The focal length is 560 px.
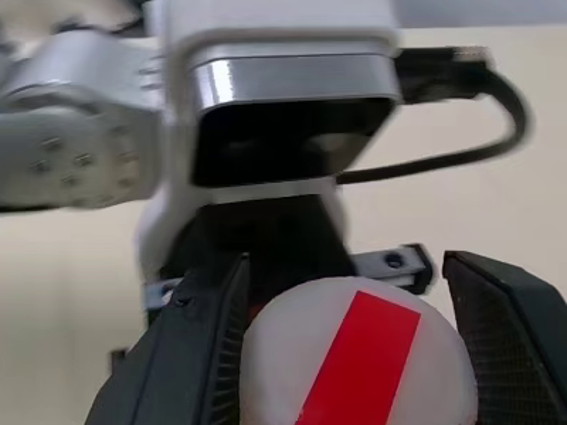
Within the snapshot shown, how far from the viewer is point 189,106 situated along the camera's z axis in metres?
0.105

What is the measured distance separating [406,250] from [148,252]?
0.238 ft

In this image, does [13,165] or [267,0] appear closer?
[267,0]

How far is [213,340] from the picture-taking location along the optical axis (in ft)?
0.233

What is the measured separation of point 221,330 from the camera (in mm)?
74

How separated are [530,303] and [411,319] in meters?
0.019

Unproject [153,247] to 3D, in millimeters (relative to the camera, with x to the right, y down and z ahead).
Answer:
(-36, 10, 157)

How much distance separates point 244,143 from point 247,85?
0.016 m

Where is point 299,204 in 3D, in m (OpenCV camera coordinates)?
(0.004, -0.002, 0.148)

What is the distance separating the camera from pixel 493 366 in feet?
0.264

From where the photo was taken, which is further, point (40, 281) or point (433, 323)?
point (40, 281)

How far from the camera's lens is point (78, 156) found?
18.5 cm

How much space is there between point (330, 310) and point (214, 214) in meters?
0.060

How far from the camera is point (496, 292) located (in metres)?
0.082

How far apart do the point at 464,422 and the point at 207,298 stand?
40 mm

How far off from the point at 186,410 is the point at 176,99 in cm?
6.5

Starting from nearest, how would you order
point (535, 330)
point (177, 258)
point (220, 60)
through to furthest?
point (535, 330)
point (220, 60)
point (177, 258)

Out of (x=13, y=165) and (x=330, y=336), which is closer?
(x=330, y=336)

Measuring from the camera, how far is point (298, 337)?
0.283 feet

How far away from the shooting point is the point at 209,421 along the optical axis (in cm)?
6.2

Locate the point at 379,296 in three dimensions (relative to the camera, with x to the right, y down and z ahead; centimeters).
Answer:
(1.6, 1.4, 9.2)

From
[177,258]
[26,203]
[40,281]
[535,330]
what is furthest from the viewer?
[40,281]

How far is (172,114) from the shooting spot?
11.4 centimetres
